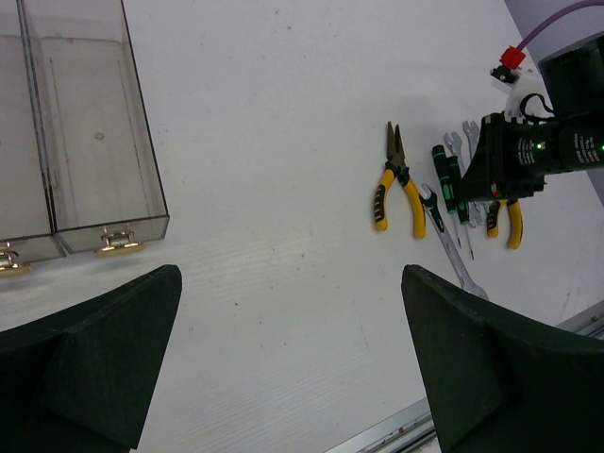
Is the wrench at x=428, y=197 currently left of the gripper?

no

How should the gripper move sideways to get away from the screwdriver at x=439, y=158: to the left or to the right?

left

